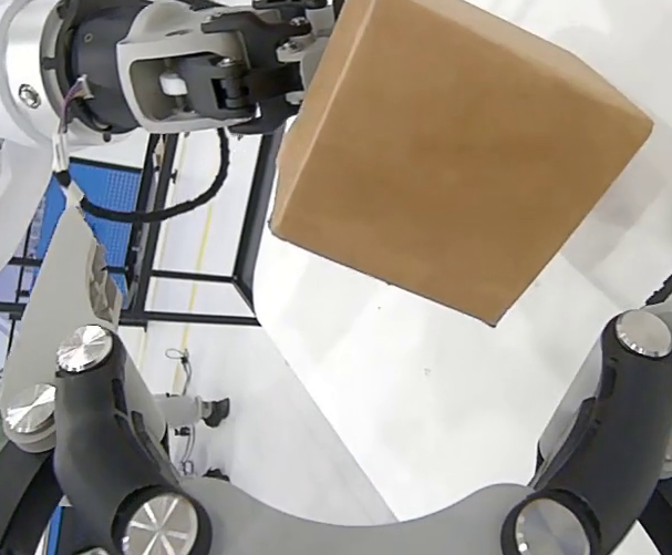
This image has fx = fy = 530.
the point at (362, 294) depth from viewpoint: 39 centimeters
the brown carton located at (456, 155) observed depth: 15 centimeters
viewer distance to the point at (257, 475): 263 centimeters
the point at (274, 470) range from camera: 244 centimeters
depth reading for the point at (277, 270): 55 centimeters
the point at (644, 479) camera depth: 7 centimeters
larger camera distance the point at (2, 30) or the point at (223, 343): the point at (223, 343)
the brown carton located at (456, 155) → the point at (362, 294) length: 25 centimeters
